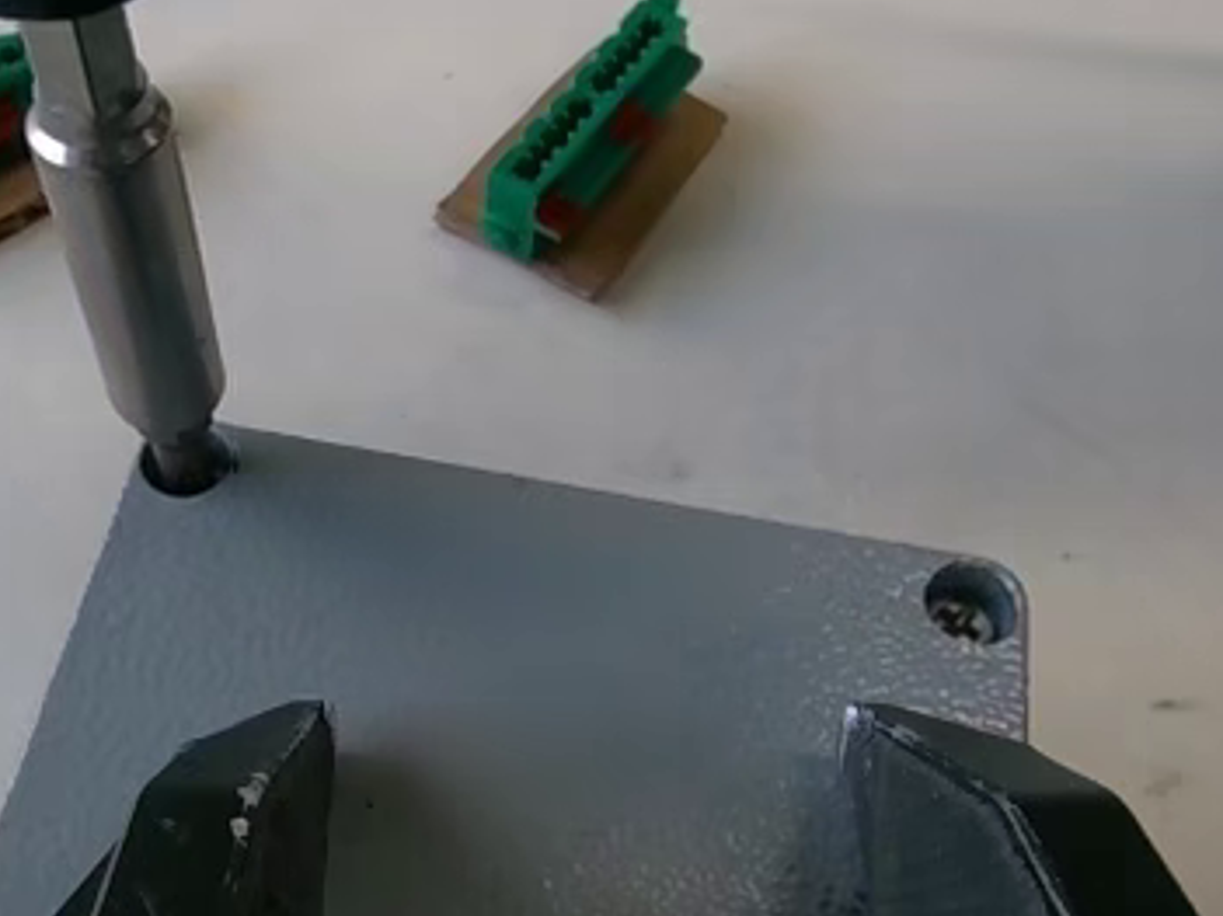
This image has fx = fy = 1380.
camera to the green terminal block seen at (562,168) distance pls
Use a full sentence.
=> The green terminal block seen at (562,168) sits 0.19 m from the camera.
